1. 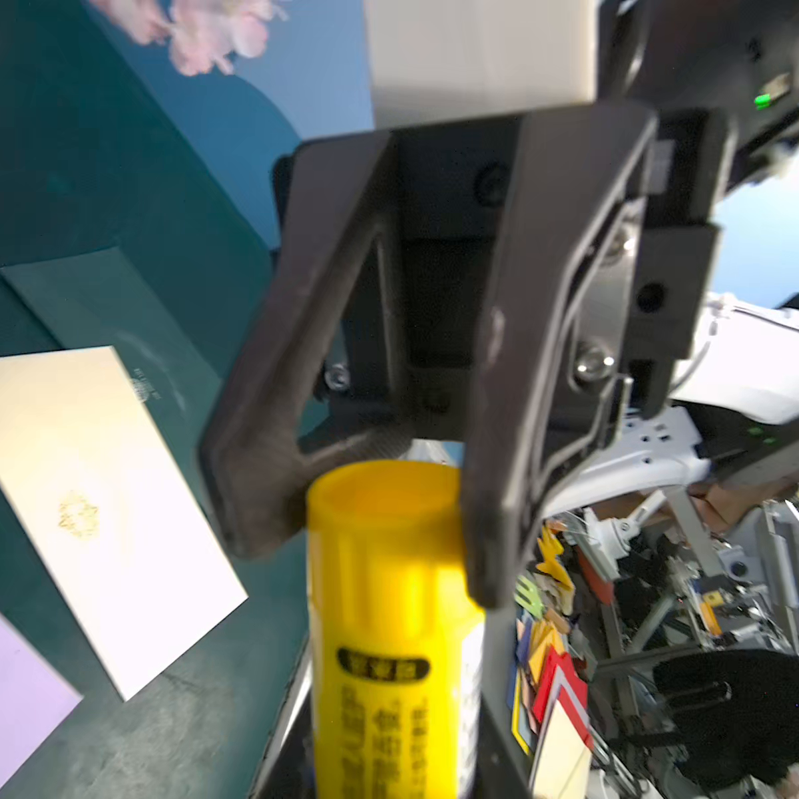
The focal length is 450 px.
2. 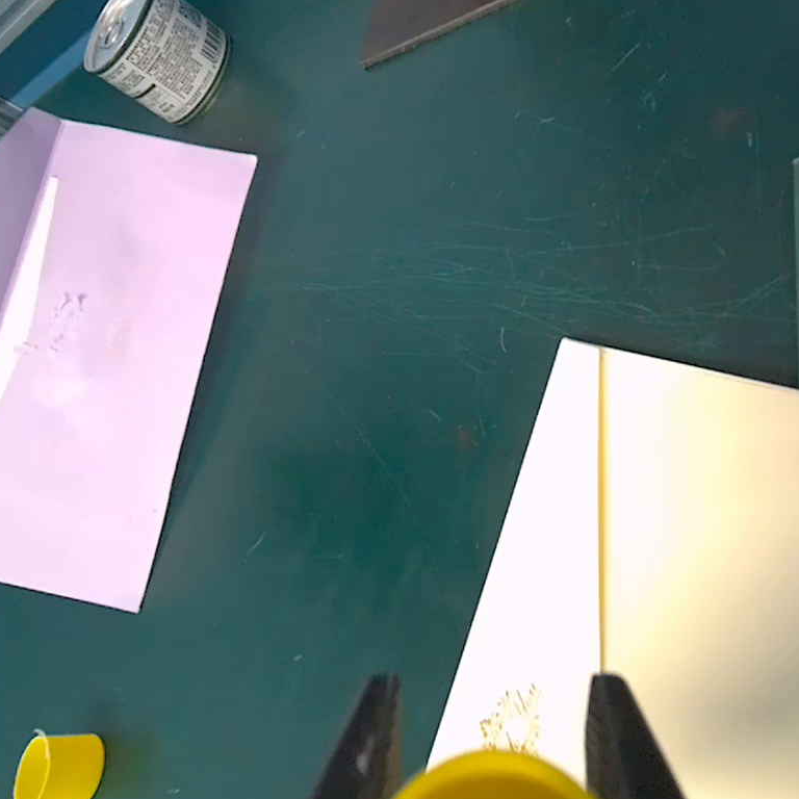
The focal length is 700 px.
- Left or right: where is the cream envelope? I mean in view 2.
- Right.
